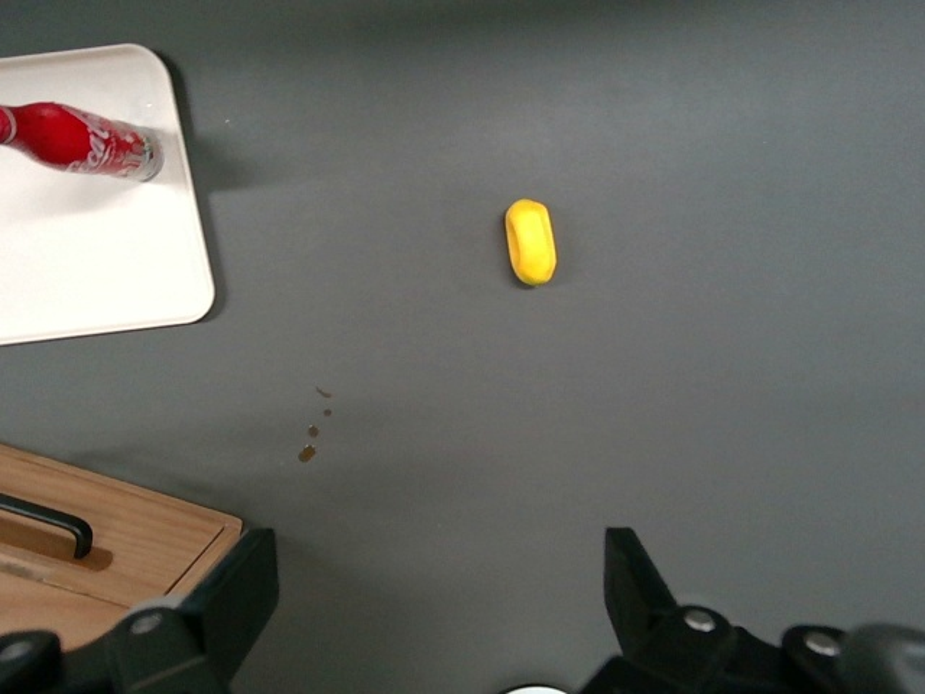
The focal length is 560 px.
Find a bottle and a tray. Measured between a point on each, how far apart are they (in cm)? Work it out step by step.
Bottle: pixel (65, 138), depth ≈ 41.9 cm
Tray: pixel (104, 253), depth ≈ 56.6 cm
Gap across the image ≈ 9.2 cm
Depth gap = 56.6 - 41.9 = 14.7 cm
Straight-line distance = sqrt(gap across the image^2 + depth gap^2) = sqrt(9.2^2 + 14.7^2) = 17.3 cm
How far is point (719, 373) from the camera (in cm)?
59.9
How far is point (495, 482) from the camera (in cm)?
62.4
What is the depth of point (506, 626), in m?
0.663
